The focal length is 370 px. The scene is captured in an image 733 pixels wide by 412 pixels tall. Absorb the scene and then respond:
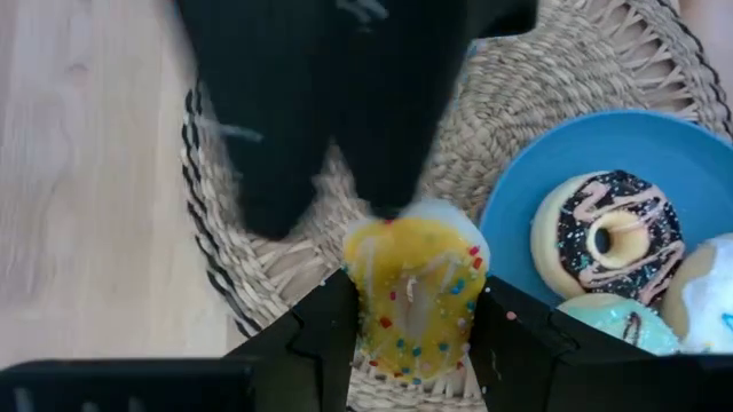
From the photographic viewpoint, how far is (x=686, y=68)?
259mm

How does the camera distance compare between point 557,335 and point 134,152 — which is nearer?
point 557,335

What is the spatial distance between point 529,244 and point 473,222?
35mm

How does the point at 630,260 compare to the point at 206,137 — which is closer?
the point at 630,260

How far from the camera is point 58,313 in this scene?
0.22m

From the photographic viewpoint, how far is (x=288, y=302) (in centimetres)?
22.3

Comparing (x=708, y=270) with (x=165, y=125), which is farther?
(x=165, y=125)

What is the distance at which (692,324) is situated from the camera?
18.6cm

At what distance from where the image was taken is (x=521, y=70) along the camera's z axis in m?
0.25

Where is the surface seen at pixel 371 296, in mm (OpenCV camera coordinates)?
(0, 21, 90)

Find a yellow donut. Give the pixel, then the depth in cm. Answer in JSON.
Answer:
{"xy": [415, 291], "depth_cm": 8.6}

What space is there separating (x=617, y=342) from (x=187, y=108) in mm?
254

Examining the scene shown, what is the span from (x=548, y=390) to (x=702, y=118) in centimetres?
29.5

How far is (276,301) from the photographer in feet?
0.73

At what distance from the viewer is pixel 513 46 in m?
0.26

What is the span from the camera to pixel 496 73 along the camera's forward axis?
0.827 ft

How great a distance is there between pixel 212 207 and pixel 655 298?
0.26 meters

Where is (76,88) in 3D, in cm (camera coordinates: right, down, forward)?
(-19.2, -7.9, 24.0)
